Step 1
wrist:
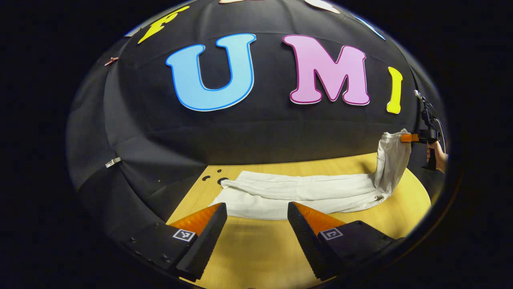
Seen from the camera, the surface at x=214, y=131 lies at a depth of 45 centimetres.
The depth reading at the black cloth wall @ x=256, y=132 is 44 centimetres.
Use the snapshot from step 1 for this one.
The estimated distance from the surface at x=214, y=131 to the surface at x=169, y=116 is 20 centimetres.
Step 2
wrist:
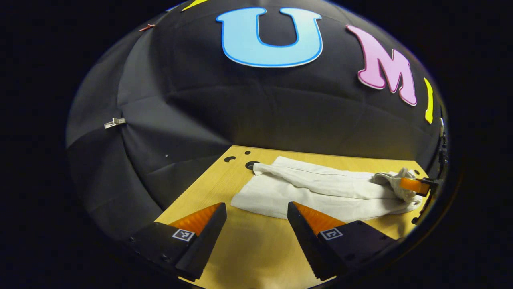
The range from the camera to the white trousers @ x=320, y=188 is 26 centimetres.
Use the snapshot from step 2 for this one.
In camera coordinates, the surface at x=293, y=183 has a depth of 29 centimetres.
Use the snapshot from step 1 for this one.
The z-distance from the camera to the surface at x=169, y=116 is 40 centimetres.
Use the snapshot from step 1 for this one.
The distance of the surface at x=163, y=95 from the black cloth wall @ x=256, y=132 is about 39 centimetres.
